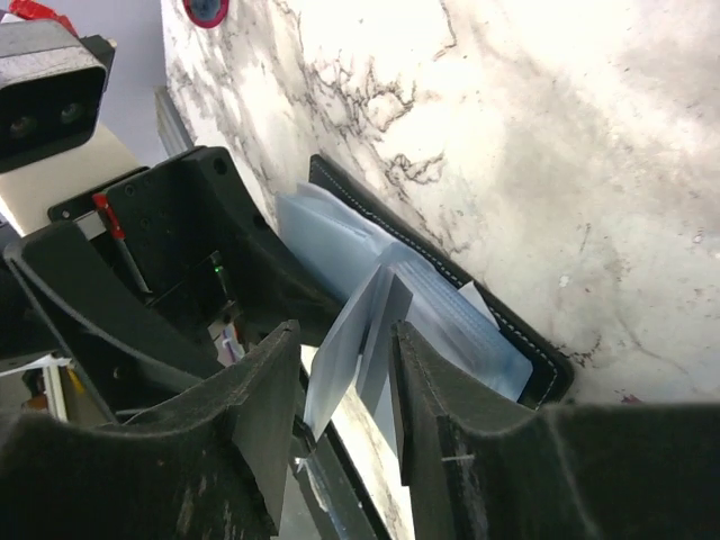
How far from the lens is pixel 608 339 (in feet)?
0.381

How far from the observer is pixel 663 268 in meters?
0.100

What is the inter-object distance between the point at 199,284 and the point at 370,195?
9.7 cm

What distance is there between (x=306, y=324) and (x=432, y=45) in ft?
0.441

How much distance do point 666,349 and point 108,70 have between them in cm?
20.0

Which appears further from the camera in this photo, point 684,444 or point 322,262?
point 322,262

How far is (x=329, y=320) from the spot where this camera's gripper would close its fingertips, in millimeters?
61

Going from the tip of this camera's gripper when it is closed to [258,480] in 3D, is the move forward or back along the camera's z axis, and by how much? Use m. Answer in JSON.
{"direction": "back", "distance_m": 0.059}

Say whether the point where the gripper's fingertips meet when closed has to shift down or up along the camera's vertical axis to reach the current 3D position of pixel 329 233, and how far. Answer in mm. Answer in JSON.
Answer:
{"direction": "up", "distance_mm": 37}

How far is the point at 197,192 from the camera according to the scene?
0.208m

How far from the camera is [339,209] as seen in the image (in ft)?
0.668

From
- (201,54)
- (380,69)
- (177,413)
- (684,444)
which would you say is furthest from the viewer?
(201,54)

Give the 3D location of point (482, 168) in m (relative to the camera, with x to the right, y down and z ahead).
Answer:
(0.037, -0.033, 0.138)

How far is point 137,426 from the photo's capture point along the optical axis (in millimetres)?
64

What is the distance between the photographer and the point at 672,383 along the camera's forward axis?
0.343ft

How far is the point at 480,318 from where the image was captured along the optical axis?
0.490 feet

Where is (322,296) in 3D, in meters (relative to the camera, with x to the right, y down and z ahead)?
(-0.019, 0.011, 0.207)

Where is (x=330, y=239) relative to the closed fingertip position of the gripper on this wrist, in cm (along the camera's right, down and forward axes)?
(-0.9, -3.5, 5.1)

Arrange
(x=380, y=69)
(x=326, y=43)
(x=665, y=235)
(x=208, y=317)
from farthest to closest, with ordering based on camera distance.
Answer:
(x=208, y=317) → (x=326, y=43) → (x=380, y=69) → (x=665, y=235)

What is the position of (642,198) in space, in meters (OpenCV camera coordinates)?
(0.064, -0.017, 0.100)

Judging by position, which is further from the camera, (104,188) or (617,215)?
(104,188)

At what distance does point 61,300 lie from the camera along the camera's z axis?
144mm

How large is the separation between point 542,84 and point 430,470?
9.9cm

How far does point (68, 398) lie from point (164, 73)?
1.962 metres

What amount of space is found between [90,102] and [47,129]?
0.018 m

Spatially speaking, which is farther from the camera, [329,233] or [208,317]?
[208,317]

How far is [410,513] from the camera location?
241 mm
